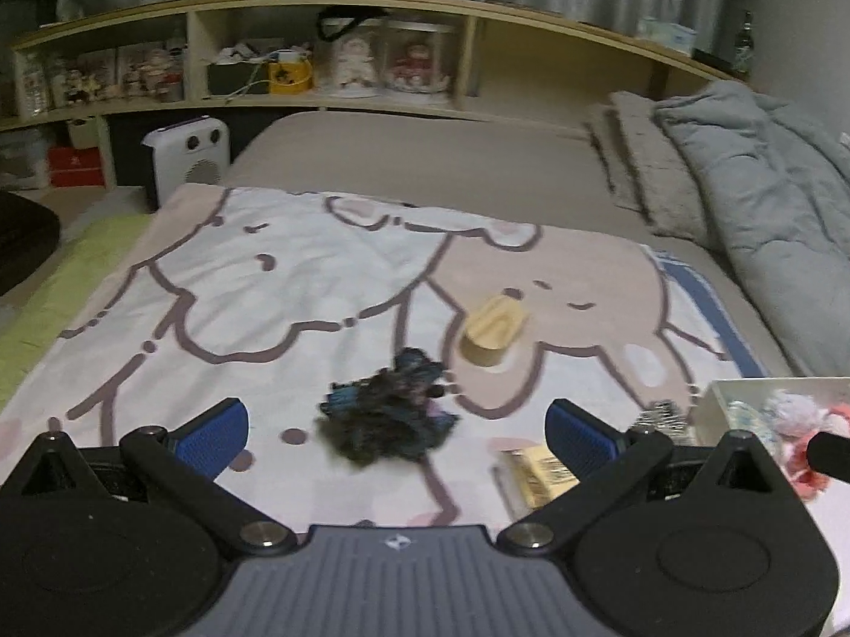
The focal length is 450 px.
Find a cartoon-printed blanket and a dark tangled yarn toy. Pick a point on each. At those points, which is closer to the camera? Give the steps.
Cartoon-printed blanket: pixel (277, 292), depth ≈ 45.4 cm
Dark tangled yarn toy: pixel (389, 416), depth ≈ 28.6 cm
Compare the depths: 28.6 < 45.4
Closer: dark tangled yarn toy
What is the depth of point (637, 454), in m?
0.081
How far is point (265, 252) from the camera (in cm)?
50.4
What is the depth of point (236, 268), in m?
0.471
